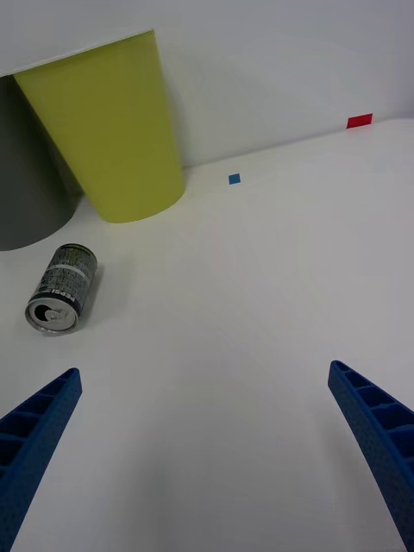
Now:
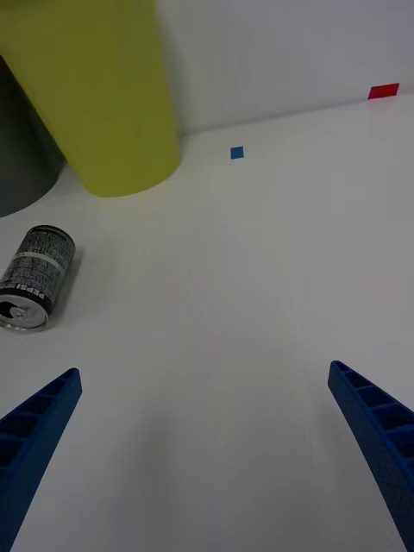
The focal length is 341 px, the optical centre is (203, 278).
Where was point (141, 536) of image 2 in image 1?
[173, 481]
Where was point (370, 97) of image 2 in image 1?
[348, 126]
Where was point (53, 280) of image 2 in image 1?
[81, 287]
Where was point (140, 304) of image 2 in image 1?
[158, 304]
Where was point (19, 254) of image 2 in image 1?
[51, 266]
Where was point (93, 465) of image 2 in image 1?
[127, 432]
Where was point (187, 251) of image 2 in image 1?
[196, 260]
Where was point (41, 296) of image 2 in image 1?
[72, 299]
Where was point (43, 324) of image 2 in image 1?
[73, 326]
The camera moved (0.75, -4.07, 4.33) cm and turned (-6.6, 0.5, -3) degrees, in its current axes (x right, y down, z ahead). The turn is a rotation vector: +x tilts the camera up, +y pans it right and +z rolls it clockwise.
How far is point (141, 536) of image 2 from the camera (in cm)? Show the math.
In image 1: (173, 481)
Lens distortion: too large to triangulate
Depth by eye ~ 18.9 cm
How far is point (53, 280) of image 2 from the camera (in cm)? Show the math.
In image 1: (81, 287)
Lens distortion: small
Corrected for the turn = (81, 287) rotated by (6.6, -0.5, 3) degrees = (78, 241)
Parallax in y = 241 - 280 = -39 px
Pixels from centre = 241 - 278 = -37 px
Depth = (focal length * move down - pixels from centre * move ahead) / parallax = (341 * (-4.07) - (-37) * 4.33) / (-39) = (-1387.87 - (-160.21)) / (-39) = -1227.66 / (-39) = 31.5 cm
